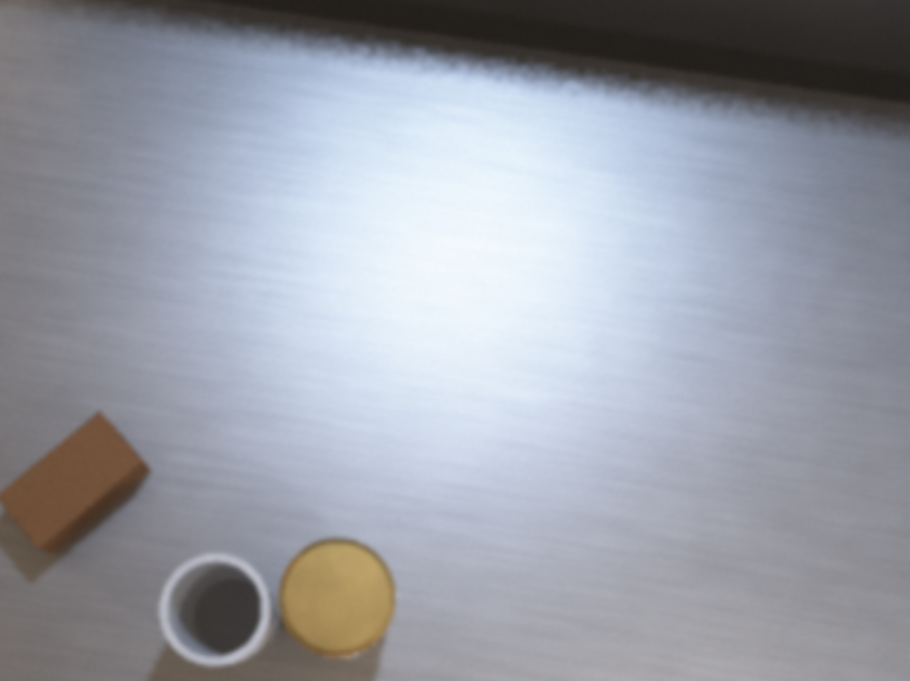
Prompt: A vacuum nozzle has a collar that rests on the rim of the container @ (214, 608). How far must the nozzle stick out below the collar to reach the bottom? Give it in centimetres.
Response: 10.4 cm

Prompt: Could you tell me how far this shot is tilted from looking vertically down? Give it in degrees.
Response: 16°

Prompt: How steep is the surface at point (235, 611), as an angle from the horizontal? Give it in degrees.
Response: 0°

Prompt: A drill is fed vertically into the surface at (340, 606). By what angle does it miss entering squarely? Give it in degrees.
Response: 0°

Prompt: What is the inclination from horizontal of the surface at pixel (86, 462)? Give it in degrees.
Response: 0°

